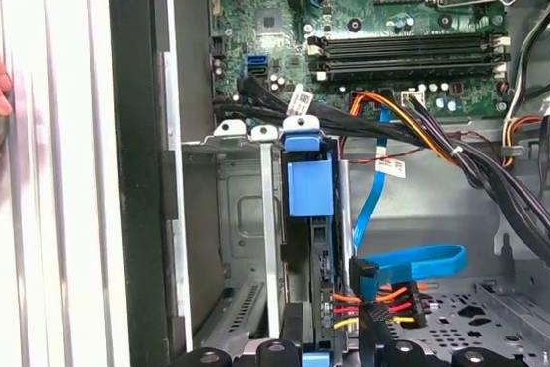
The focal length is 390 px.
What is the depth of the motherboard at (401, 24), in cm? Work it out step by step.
True size ≈ 24.4 cm
Edge pixels: (212, 24), (505, 24)
Apparent size = 505 − 212 = 293 px
Distance from the camera = focal length × true size ÷ apparent size = 390 × 24.4 ÷ 293 = 32.5 cm
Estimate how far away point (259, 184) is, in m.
0.342
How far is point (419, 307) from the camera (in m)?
0.197
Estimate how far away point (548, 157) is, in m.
0.258
